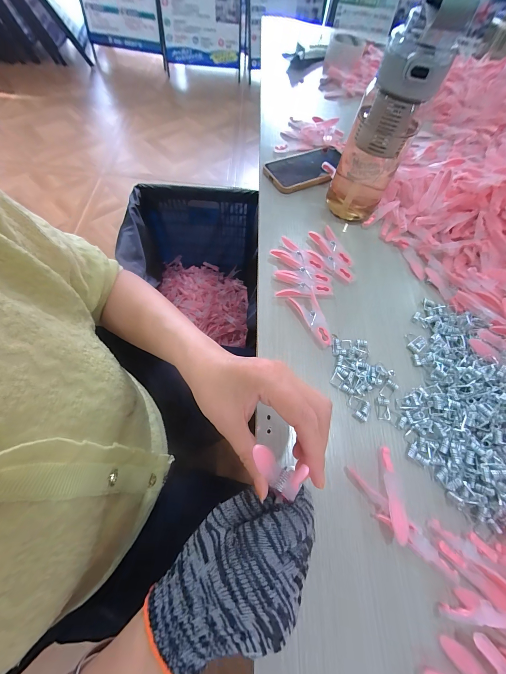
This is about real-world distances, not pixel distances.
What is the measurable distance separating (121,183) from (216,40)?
1435mm

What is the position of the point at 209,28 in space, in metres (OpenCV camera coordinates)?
(-0.322, -2.261, 1.901)

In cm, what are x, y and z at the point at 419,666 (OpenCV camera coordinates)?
(12.8, 25.3, 19.9)

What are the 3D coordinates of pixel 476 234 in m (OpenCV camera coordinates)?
(0.331, -0.152, 0.383)

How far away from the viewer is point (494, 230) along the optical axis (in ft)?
1.22

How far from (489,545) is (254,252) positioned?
1095 mm

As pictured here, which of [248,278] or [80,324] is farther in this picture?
[248,278]

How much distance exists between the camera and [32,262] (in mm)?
193

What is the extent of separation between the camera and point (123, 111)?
1840 mm

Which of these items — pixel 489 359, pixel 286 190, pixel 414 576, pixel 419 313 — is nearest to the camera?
pixel 414 576

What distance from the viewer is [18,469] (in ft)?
0.52

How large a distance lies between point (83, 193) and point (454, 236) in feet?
5.99

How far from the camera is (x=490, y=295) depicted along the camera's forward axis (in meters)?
0.34

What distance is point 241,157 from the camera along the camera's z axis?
159.0cm

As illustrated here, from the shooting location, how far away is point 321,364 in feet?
1.02

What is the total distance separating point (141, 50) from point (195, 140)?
1026 mm

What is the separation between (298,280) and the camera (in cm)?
35.0

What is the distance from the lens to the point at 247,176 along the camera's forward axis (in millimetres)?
1636

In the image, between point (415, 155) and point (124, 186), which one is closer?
point (415, 155)

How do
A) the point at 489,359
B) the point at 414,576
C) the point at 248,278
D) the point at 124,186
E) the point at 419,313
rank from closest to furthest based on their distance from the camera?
the point at 414,576 → the point at 489,359 → the point at 419,313 → the point at 248,278 → the point at 124,186

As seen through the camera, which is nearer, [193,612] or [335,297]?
[193,612]

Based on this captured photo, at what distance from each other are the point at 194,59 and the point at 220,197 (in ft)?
6.41

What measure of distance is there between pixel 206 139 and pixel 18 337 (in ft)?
6.38
